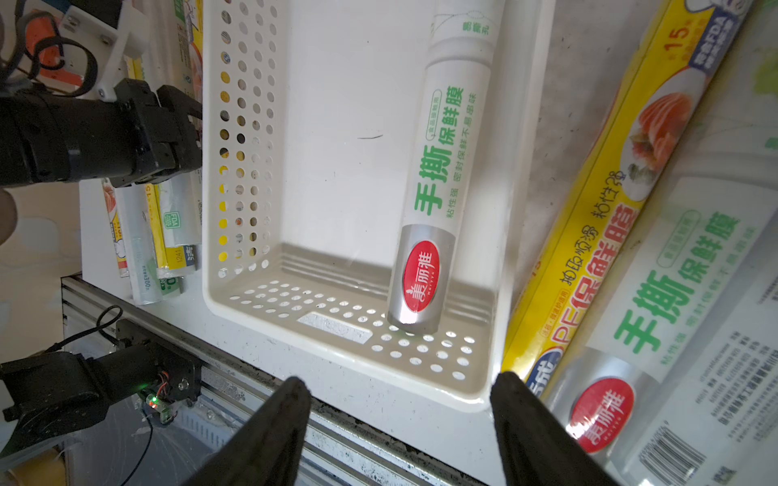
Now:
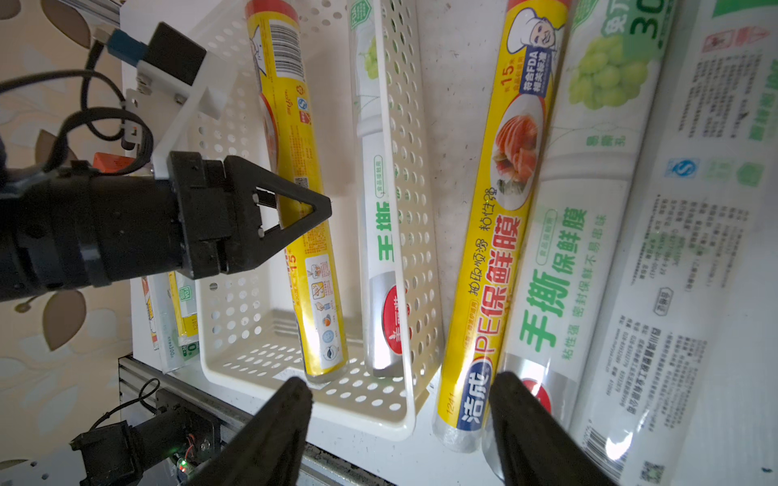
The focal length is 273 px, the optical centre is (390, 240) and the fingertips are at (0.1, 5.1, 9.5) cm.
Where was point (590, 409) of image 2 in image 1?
[668, 412]
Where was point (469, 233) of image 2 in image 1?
[573, 216]
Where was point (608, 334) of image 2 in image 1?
[710, 346]
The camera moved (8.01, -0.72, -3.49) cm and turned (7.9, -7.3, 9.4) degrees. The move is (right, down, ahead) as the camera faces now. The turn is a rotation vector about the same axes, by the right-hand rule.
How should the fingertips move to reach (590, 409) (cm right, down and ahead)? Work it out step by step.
Same point in image 1: (668, 412)
Lens distortion: small
Without the rotation = (668, 412) rotated by (-7.9, 7.3, -9.4) degrees = (825, 440)
Shift in x = 825 - 590 = 235 px
Pixels from centre = 825 - 390 = 435 px
Depth = (focal length * move right - pixels from centre * move ahead) / shift = (273 * 8.01 - 435 * (-3.49)) / 235 = (2186.73 - (-1518.15)) / 235 = 3704.88 / 235 = 15.8 cm
Right of the camera ≈ 11.6 cm
Down from the camera ≈ 9.2 cm
Offset = (right, down, depth) - fingertips = (11.6, 9.2, 15.8) - (0.1, 5.1, 9.5) = (11.5, 4.1, 6.3) cm
Would closing now pinch that exact spot? no
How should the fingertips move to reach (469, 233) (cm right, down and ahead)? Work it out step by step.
Same point in image 1: (573, 216)
Lens distortion: small
Without the rotation = (573, 216) rotated by (-7.9, 7.3, -9.4) degrees = (622, 218)
Shift in x = 622 - 469 = 153 px
Pixels from centre = 622 - 390 = 232 px
Depth = (focal length * move right - pixels from centre * move ahead) / shift = (273 * 8.01 - 232 * (-3.49)) / 153 = (2186.73 - (-809.68)) / 153 = 2996.41 / 153 = 19.6 cm
Right of the camera = (x - centre x) * depth / focal length = (469 - 390) * 19.6 / 273 = 5.7 cm
Down from the camera = (y - centre y) * depth / focal length = (233 - 240) * 19.6 / 273 = -0.5 cm
Offset = (right, down, depth) - fingertips = (5.7, -0.5, 19.6) - (0.1, 5.1, 9.5) = (5.6, -5.6, 10.1) cm
Would closing now pinch that exact spot? no
